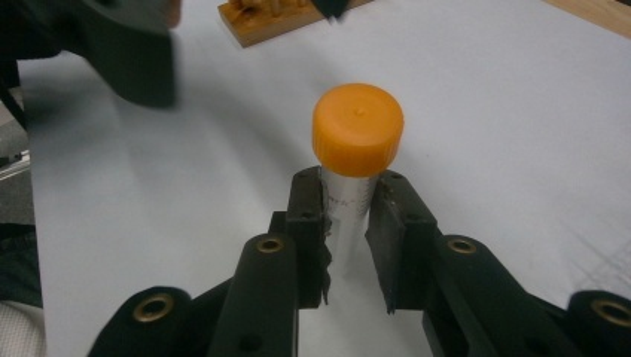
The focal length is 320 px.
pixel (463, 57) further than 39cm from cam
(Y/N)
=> N
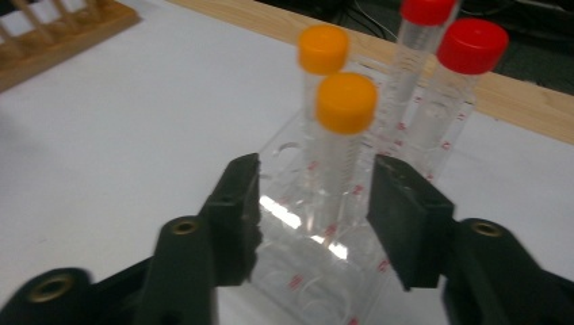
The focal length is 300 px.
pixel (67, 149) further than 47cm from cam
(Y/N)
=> N
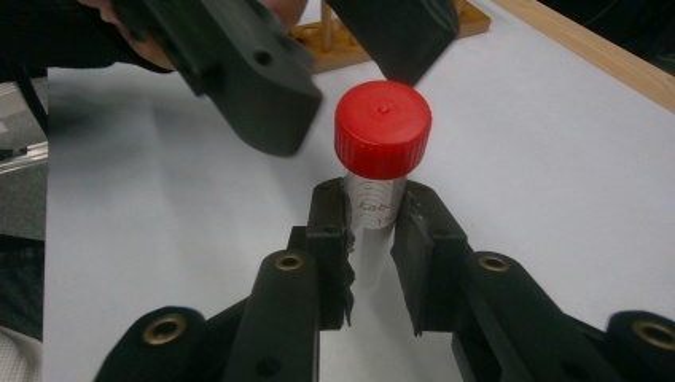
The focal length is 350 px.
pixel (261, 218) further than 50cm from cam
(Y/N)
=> N
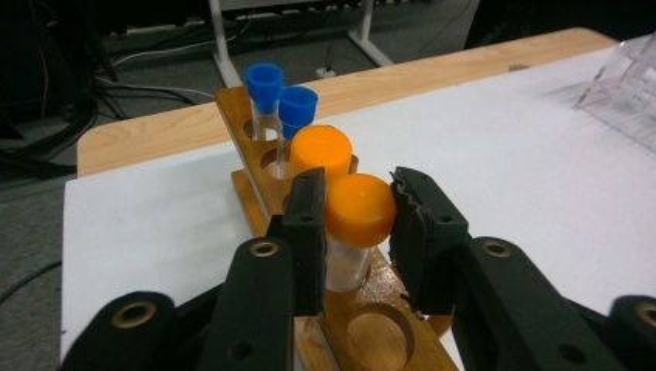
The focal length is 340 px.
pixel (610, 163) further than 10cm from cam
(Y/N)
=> Y
